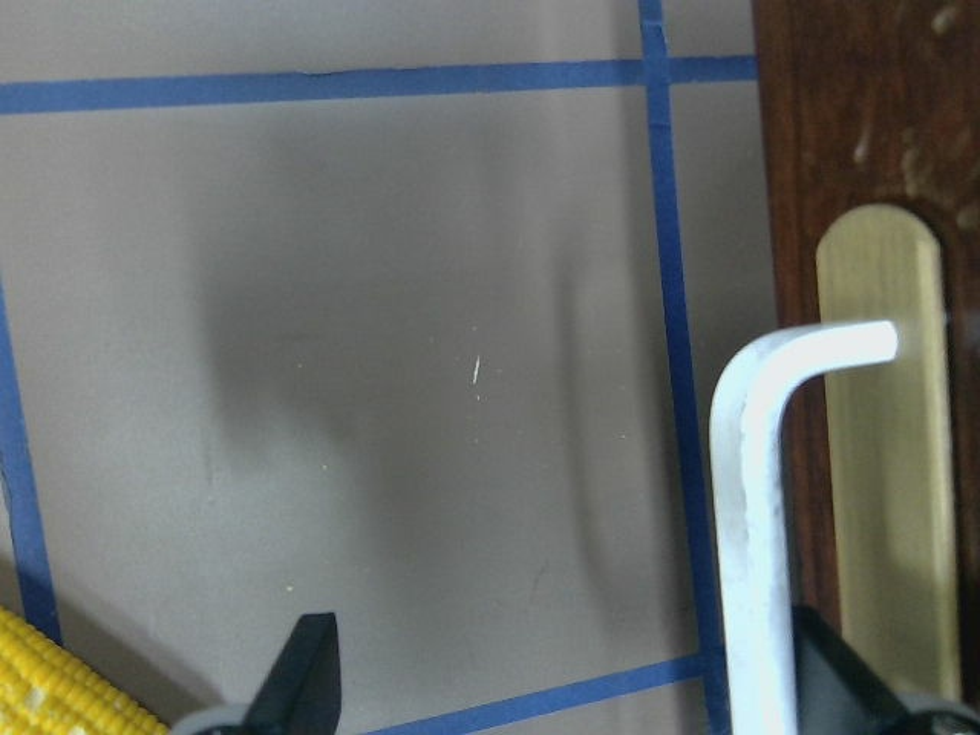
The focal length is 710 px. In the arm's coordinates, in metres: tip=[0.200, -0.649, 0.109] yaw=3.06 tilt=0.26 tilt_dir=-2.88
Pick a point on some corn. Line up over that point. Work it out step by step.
Corn: at (52, 695)
Where the gripper would land: (458, 515)
Offset right in the picture ~ -0.129 m
Offset up in the picture ~ -0.037 m
Picture right, in the arm's axes = (cos(yaw), sin(yaw)) = (cos(3.06), sin(3.06)) = (-0.997, 0.082)
Picture up, in the arm's axes = (-sin(yaw), cos(yaw)) = (-0.082, -0.997)
Move = offset right * picture right + offset up * picture up = -0.129 * (-0.997, 0.082) + (-0.037) * (-0.082, -0.997) = (0.132, 0.026) m
Target = tip + move = (0.200, -0.649) + (0.132, 0.026) = (0.332, -0.623) m
Length of the move = sqrt(0.132**2 + 0.026**2) = 0.135 m
Lined up to begin with (within 0.02 m)? 0.135 >= 0.02, so no
